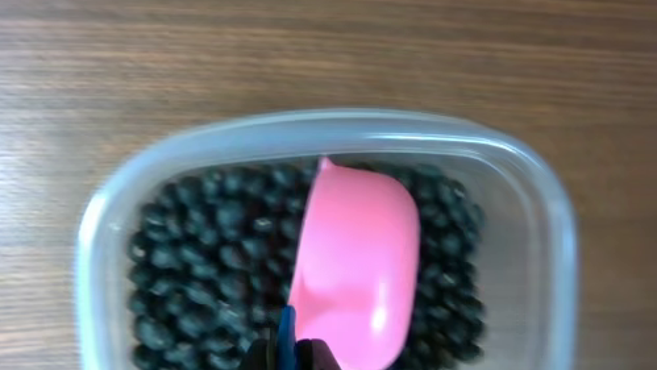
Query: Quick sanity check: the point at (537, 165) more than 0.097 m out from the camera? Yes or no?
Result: yes
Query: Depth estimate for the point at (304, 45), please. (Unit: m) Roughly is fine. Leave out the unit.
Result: 0.20
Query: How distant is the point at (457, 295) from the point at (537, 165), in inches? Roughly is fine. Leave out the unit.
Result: 3
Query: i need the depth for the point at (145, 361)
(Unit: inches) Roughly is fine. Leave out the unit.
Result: 5
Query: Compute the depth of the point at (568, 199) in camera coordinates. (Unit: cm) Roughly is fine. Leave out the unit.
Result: 23
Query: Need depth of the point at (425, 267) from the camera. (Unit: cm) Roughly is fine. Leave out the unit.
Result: 18
